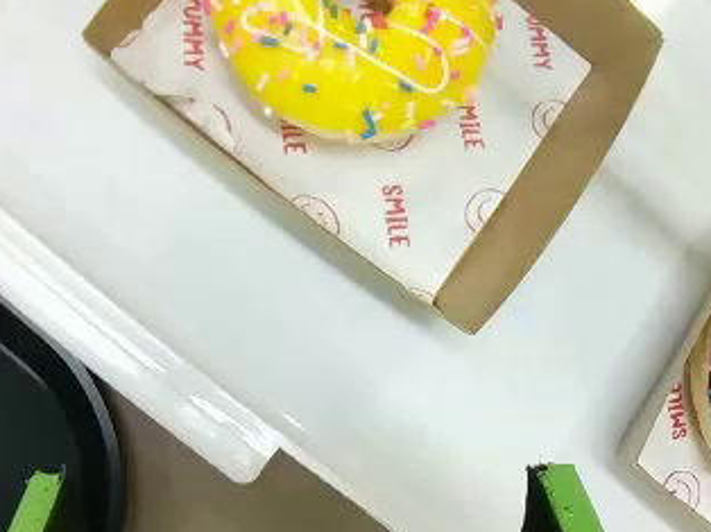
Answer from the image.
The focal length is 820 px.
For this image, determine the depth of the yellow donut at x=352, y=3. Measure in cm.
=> The depth is 25.0 cm.
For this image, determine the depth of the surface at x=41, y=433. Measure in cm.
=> The depth is 23.5 cm.
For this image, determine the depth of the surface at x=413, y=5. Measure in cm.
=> The depth is 23.8 cm.
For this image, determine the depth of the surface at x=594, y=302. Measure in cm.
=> The depth is 27.4 cm.
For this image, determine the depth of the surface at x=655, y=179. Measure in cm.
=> The depth is 28.6 cm.
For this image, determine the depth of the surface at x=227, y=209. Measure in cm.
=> The depth is 25.0 cm.
